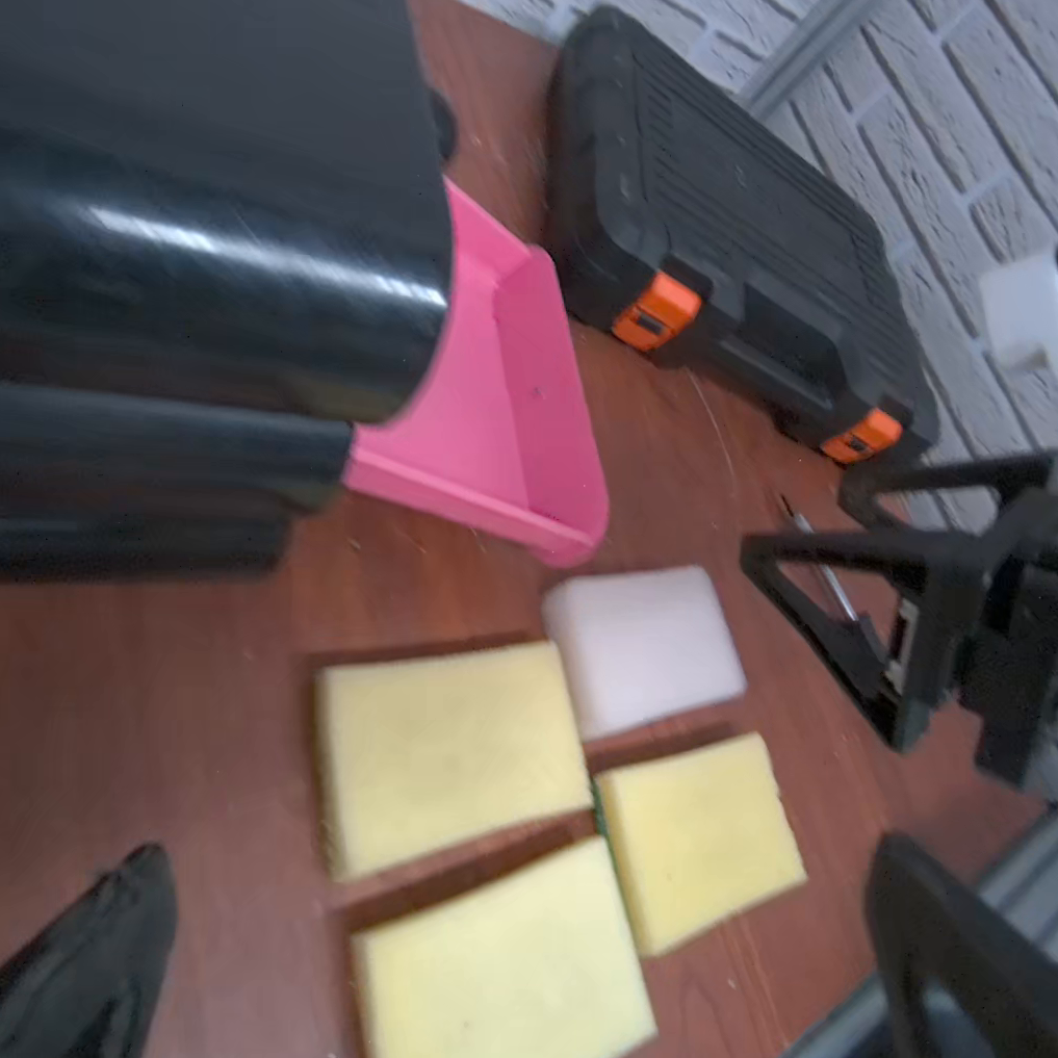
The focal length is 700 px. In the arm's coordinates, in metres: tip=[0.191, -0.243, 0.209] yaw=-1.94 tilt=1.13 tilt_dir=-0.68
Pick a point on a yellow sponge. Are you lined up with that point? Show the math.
Yellow sponge: pixel (705, 850)
Where the gripper would land if lowered straight down: (208, 910)
Offset right in the picture ≈ 0.216 m
Offset up in the picture ≈ 0.026 m
Picture right, in the arm's axes = (cos(yaw), sin(yaw)) = (cos(-1.94), sin(-1.94)) = (-0.361, -0.933)
Picture up, in the arm's axes = (-sin(yaw), cos(yaw)) = (0.933, -0.361)
Move = offset right × picture right + offset up × picture up = 0.216 × (-0.361, -0.933) + 0.026 × (0.933, -0.361) = (-0.054, -0.211) m
Target = tip + move = (0.191, -0.243) + (-0.054, -0.211) = (0.137, -0.454) m
Length of the move = √((-0.054)² + (-0.211)²) = 0.218 m
Lined up (within 0.02 m)? 0.218 ≥ 0.02, so no
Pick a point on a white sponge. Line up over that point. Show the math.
White sponge: pixel (637, 629)
Where the gripper would land if lowered straight down: (208, 910)
Offset right in the picture ≈ 0.178 m
Offset up in the picture ≈ 0.119 m
Picture right, in the arm's axes = (cos(yaw), sin(yaw)) = (cos(-1.94), sin(-1.94)) = (-0.361, -0.933)
Picture up, in the arm's axes = (-sin(yaw), cos(yaw)) = (0.933, -0.361)
Move = offset right × picture right + offset up × picture up = 0.178 × (-0.361, -0.933) + 0.119 × (0.933, -0.361) = (0.047, -0.209) m
Target = tip + move = (0.191, -0.243) + (0.047, -0.209) = (0.238, -0.452) m
Length of the move = √(0.047² + (-0.209)²) = 0.214 m
Lined up before the move (within 0.02 m)? 0.214 ≥ 0.02, so no
